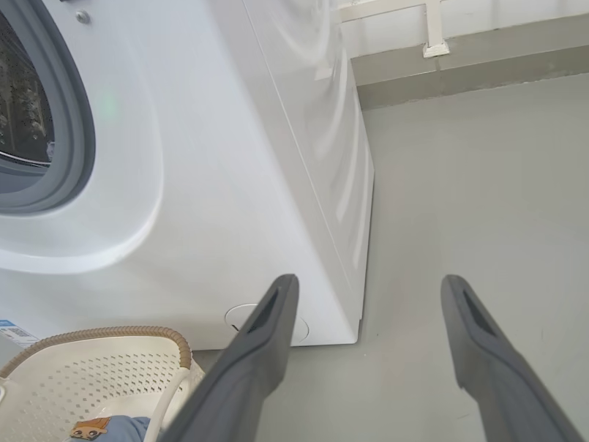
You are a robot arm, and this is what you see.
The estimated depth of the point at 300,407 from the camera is 450 millimetres.
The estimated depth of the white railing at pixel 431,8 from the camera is 835 millimetres.
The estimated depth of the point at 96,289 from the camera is 467 millimetres.
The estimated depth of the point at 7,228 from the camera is 445 millimetres.
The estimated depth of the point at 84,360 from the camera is 518 millimetres.
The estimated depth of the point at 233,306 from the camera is 444 millimetres.
